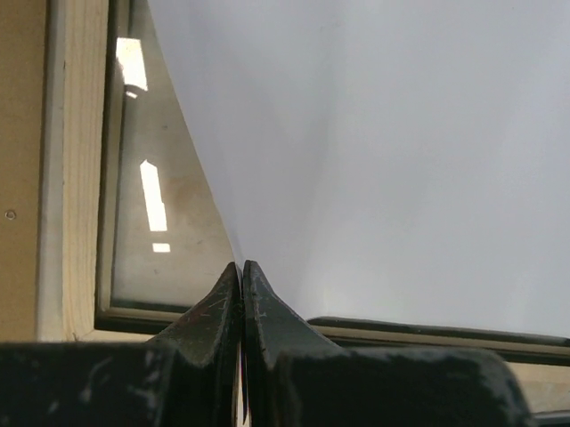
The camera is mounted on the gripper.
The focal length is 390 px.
| distance to the spot at pixel 278,286 minus distance to the spot at pixel 187,92 | 49 millimeters. |
| the spot at pixel 187,92 ↔ the spot at pixel 110,176 distance | 52 millimeters. |
| depth reading for the spot at pixel 110,176 | 171 millimeters. |
